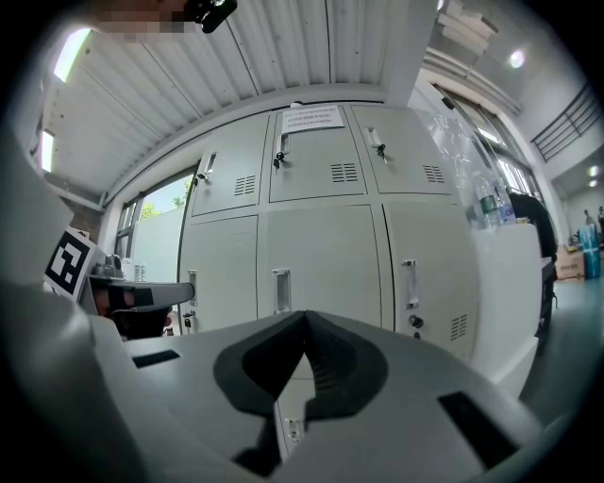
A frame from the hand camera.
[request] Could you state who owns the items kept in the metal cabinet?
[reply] The photo cannot tell.
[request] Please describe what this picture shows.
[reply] A wide-angle view from a gripper shows its dark jaws in front of a bank of pale metal lockers in an indoor room with a ridged ceiling.
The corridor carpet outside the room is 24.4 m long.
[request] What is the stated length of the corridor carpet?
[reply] The corridor carpet is stated to be 24.4 m long.
[request] How far back from the lens is the lockers @ (321, 245)? (in inches) Round it.
[reply] 13 inches
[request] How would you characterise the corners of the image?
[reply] The corners are darkened by the circular edge of the wide-angle view.
[request] Is the surface at (314, 281) in front of the surface at (192, 213), as seen from the camera?
[reply] Yes
